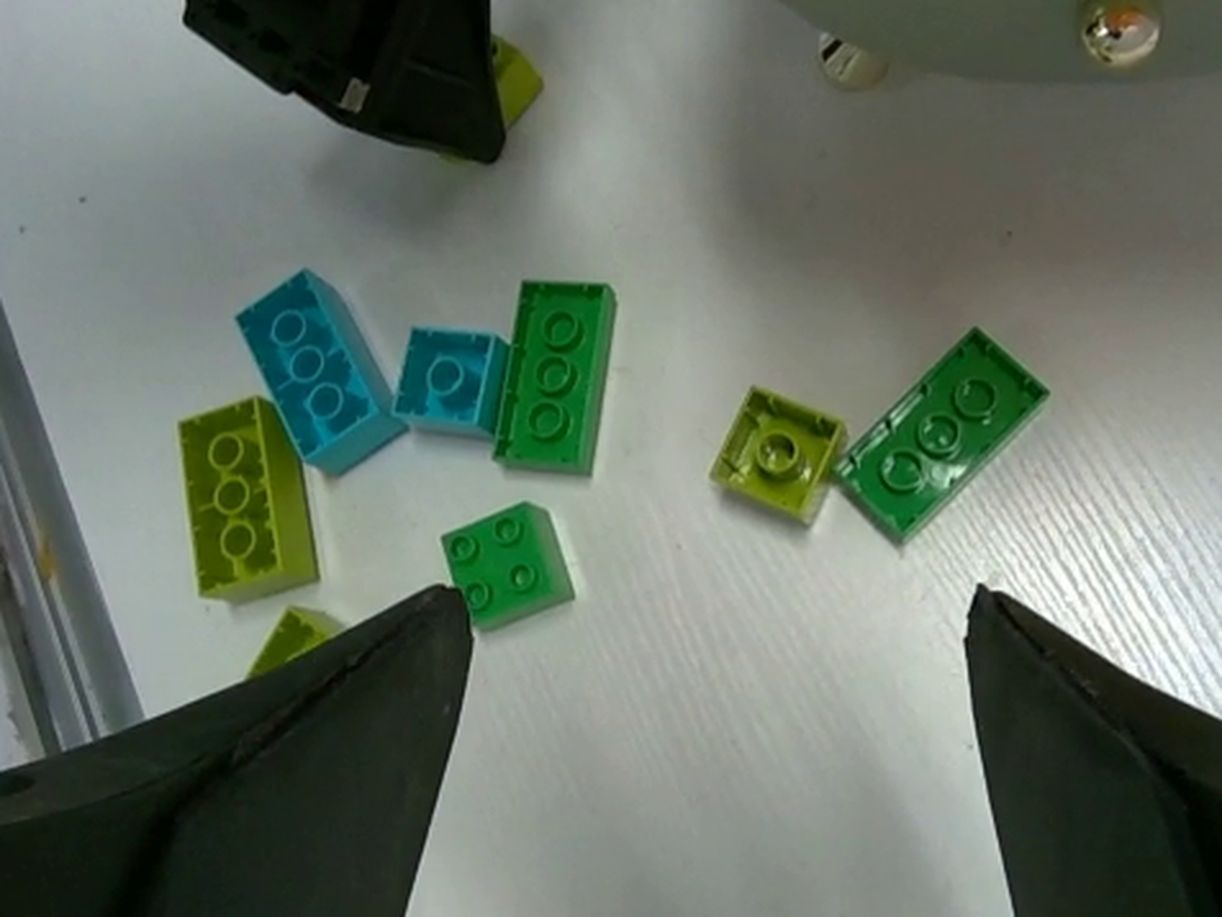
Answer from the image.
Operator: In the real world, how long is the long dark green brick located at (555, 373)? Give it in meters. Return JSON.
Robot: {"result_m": 0.07}
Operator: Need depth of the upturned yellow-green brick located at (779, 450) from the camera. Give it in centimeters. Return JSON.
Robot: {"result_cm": 32}
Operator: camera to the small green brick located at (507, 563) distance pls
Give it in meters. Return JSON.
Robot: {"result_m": 0.32}
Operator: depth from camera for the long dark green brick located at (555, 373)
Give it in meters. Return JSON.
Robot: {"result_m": 0.34}
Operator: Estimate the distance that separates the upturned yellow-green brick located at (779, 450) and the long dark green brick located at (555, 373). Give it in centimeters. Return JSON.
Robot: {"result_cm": 8}
